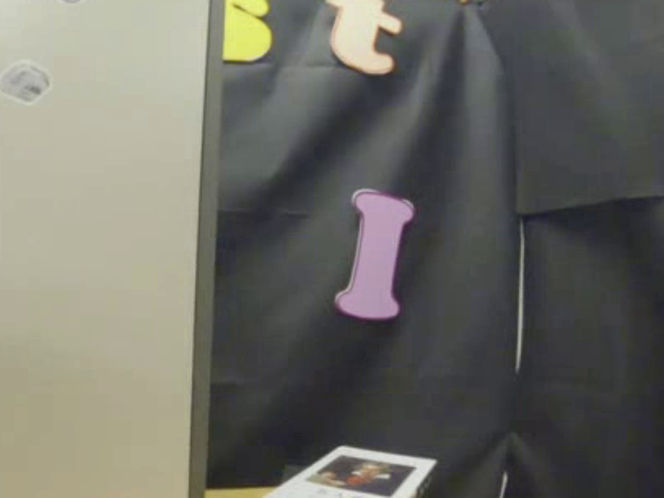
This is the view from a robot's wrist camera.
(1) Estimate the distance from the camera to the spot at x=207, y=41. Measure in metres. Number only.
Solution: 0.493
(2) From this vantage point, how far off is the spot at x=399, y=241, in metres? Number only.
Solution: 1.094
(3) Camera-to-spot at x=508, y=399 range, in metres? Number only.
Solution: 1.124
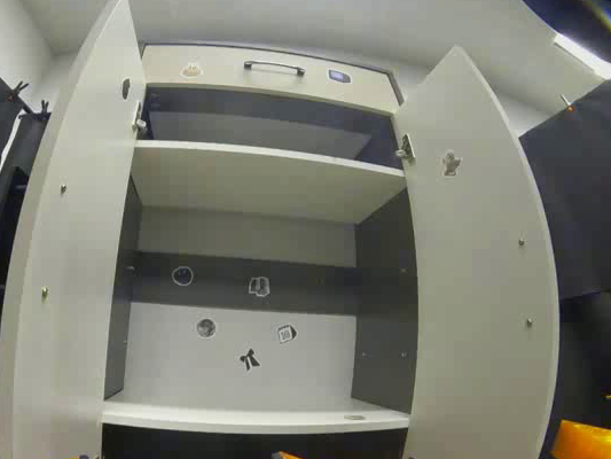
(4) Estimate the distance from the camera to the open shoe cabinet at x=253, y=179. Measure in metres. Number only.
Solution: 0.667
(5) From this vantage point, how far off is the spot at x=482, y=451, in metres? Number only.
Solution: 0.354
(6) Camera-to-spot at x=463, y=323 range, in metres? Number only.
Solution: 0.473
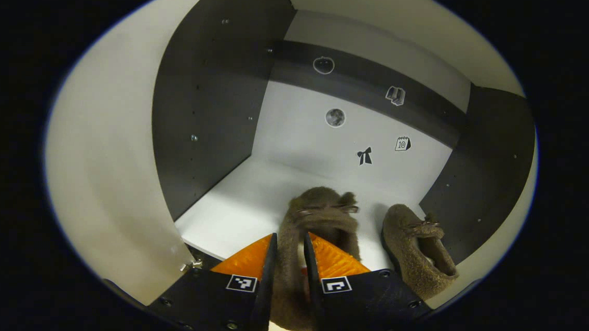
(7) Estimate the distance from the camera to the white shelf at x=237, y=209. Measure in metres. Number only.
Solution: 0.245
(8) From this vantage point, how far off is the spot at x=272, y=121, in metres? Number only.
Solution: 0.369
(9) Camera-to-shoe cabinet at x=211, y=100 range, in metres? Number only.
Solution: 0.172
